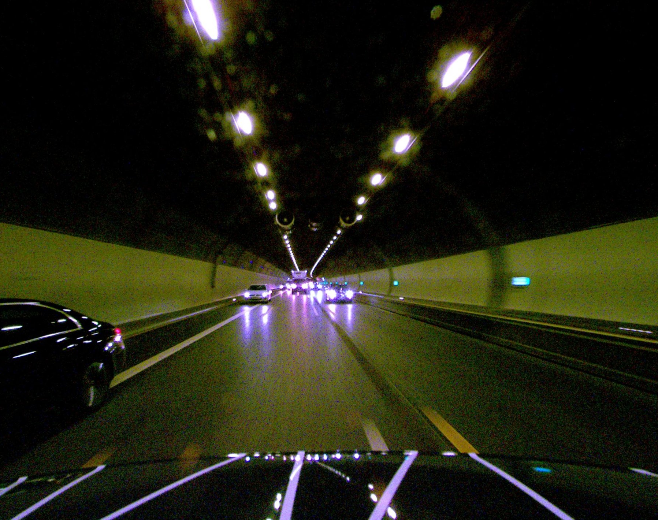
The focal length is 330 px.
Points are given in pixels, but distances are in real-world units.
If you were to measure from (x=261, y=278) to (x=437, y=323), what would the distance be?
155 feet

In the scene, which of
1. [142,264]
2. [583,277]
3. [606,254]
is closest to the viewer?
[606,254]

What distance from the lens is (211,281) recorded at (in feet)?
82.7

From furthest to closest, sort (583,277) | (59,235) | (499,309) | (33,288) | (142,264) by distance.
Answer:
(499,309), (142,264), (583,277), (59,235), (33,288)

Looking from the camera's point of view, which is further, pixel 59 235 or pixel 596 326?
pixel 596 326

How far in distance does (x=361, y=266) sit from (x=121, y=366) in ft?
161

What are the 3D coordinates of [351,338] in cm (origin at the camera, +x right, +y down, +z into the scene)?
(58, 224, 943)

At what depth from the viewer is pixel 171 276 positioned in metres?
17.2

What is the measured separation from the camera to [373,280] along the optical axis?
46.9 metres

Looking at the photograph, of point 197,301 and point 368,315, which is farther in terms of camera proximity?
point 197,301

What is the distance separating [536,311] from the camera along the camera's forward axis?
46.5ft

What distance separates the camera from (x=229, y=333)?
1066cm

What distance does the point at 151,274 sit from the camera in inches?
588

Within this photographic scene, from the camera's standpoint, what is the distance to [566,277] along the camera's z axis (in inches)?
515

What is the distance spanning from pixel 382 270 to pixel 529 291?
26423 mm

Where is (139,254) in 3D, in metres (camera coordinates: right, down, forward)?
(-8.02, -0.24, 13.45)

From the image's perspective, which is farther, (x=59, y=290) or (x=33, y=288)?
(x=59, y=290)

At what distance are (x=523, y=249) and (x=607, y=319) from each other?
480 cm

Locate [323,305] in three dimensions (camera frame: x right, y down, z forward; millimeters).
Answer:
(-455, 3012, 21664)

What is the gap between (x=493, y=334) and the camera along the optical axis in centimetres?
784

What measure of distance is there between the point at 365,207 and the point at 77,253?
2045 cm

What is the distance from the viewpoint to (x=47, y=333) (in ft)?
11.5

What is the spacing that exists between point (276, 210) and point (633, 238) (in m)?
21.6
